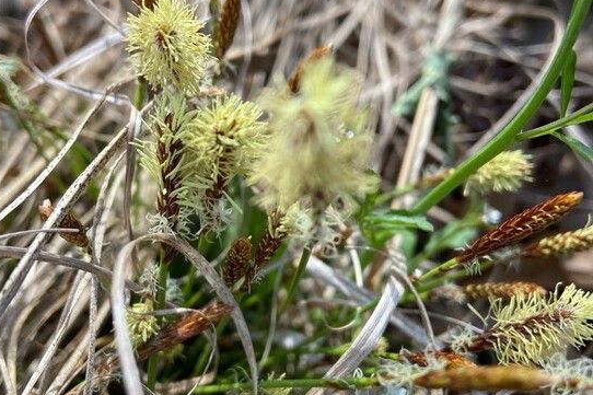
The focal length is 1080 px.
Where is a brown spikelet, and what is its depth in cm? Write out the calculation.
Pixel: (486, 379)
Opposite edges: (413, 380), (554, 378)
Size in the image = sqrt((554 - 413)^2 + (380 - 378)^2) = 141 px
True size ≈ 1.4 cm
Depth = focal length * true size / size in the image = 1080 * 1.4 / 141 = 10.7 cm
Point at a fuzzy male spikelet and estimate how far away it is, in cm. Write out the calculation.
Pixel: (314, 141)
Opposite edges: (283, 211), (332, 59)
Size in the image = sqrt((332 - 283)^2 + (211 - 59)^2) = 160 px
True size ≈ 1.5 cm
Depth = focal length * true size / size in the image = 1080 * 1.5 / 160 = 10.1 cm
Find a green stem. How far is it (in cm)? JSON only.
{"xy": [297, 278], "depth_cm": 13.8}
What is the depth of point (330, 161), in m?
0.099
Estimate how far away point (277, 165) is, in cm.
10.2
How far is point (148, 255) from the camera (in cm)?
16.8
